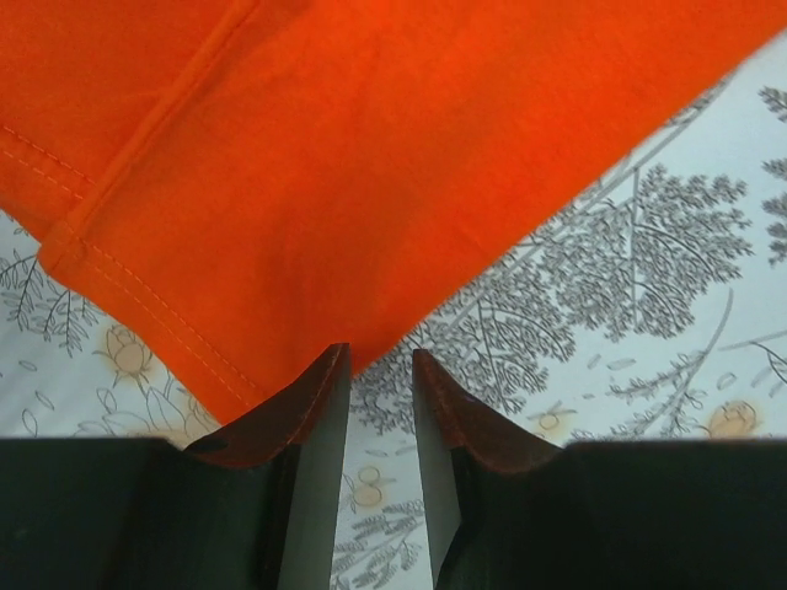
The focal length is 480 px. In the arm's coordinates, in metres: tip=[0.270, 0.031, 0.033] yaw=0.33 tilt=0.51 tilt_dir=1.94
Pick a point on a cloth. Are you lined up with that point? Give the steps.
Cloth: at (368, 148)
Spot straight below the gripper: (380, 342)
Offset right in the picture ≈ -0.003 m
Offset up in the picture ≈ 0.062 m
Picture right, in the arm's axes = (cos(yaw), sin(yaw)) = (cos(0.33), sin(0.33)) = (0.946, 0.324)
Picture up, in the arm's axes = (-sin(yaw), cos(yaw)) = (-0.324, 0.946)
Move = offset right × picture right + offset up × picture up = -0.003 × (0.946, 0.324) + 0.062 × (-0.324, 0.946) = (-0.023, 0.058) m
New position = tip + move = (0.270, 0.031) + (-0.023, 0.058) = (0.247, 0.089) m
Length of the move = √((-0.023)² + 0.058²) = 0.062 m
Lined up (within 0.02 m)? 0.062 ≥ 0.02, so no
